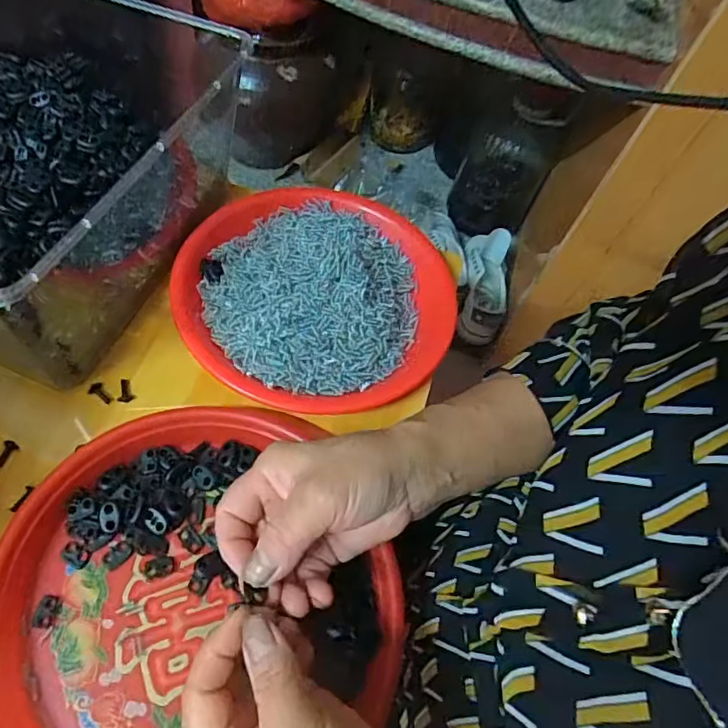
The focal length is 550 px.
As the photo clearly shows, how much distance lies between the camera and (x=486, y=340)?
1058mm

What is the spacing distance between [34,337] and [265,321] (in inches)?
6.50

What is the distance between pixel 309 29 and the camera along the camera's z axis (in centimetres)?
103.8

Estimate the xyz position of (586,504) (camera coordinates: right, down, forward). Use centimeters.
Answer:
(9.4, 6.0, 25.2)

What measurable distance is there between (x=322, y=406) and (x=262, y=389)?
46mm

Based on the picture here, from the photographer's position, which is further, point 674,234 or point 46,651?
point 674,234

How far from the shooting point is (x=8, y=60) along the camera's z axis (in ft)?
1.490

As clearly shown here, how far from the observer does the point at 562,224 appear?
3.488 feet

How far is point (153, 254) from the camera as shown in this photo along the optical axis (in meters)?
0.428

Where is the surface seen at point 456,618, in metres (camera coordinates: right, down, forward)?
(0.053, 0.154, 0.345)

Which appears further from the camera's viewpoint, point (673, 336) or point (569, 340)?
point (569, 340)

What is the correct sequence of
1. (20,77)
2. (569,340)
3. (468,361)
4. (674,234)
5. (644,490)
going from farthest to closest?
(468,361) > (674,234) > (20,77) > (569,340) > (644,490)

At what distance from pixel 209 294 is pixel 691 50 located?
538mm

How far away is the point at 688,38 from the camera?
2.050 ft

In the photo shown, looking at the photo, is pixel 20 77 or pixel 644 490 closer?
pixel 644 490

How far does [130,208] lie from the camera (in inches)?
17.00

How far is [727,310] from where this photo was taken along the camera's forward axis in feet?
0.851

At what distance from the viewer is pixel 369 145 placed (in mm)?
1404

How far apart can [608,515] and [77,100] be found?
1.667 feet

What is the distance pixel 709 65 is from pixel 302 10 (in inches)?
26.12

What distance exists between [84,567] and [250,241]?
294mm

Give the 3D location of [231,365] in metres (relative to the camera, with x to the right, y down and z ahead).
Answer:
(-0.102, 0.001, 0.402)

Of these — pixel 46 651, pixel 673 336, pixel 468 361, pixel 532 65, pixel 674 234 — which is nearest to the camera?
pixel 673 336
